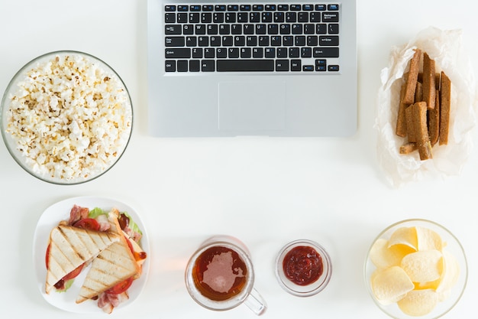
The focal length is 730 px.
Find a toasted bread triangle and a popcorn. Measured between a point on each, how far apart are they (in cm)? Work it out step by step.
Toasted bread triangle: pixel (109, 265), depth ~ 115.5 cm
Popcorn: pixel (70, 118), depth ~ 108.8 cm
Gap across the image ~ 23.3 cm
Depth gap = 115.5 - 108.8 = 6.7 cm
Straight-line distance = sqrt(gap across the image**2 + depth gap**2) = sqrt(23.3**2 + 6.7**2) = 24.2 cm
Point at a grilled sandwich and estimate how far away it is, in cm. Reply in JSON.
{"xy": [73, 250], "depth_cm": 115.5}
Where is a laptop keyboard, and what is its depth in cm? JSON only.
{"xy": [252, 38], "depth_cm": 113.5}
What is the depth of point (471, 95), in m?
1.124
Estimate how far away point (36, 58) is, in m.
1.121
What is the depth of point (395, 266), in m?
1.114
